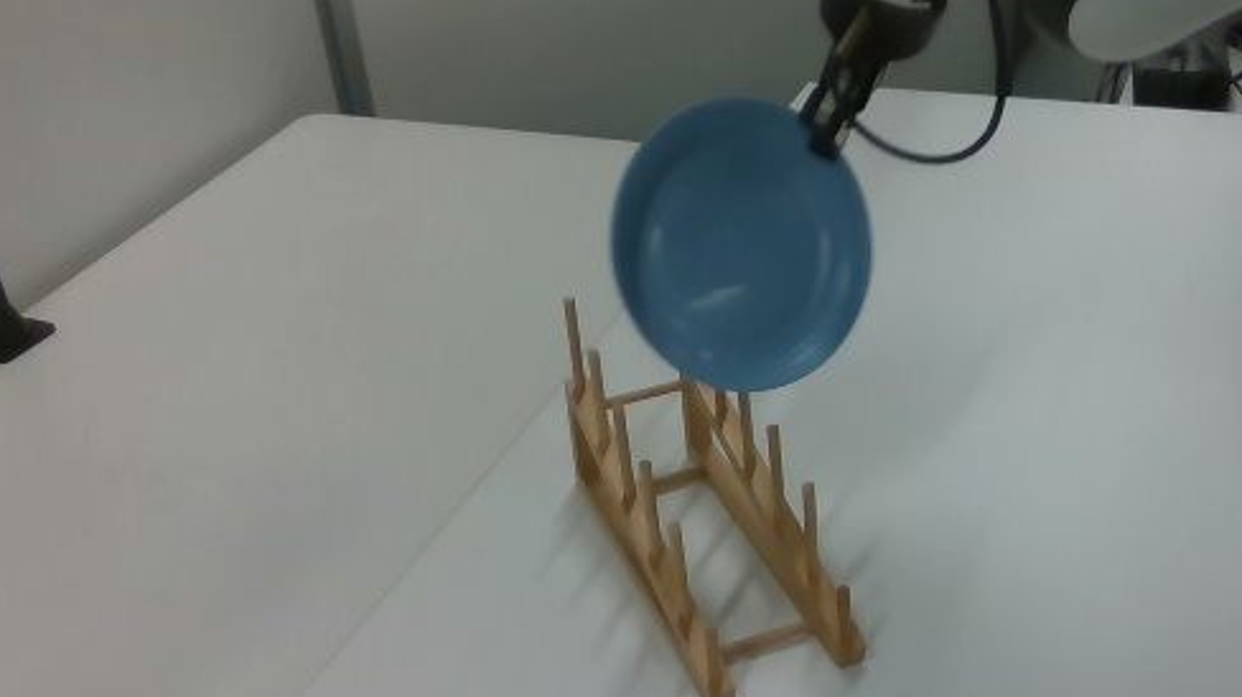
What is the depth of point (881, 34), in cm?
92.1
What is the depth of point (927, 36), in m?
0.938
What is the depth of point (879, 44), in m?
0.930
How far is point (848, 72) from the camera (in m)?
0.957
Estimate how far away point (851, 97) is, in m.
1.003
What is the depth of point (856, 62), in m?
0.946
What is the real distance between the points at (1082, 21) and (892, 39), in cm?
17.2
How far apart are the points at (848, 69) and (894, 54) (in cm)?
3.2
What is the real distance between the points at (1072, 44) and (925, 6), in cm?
13.8
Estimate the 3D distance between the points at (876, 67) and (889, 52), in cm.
3.4
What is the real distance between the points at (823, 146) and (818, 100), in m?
0.081
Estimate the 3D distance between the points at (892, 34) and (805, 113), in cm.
7.6
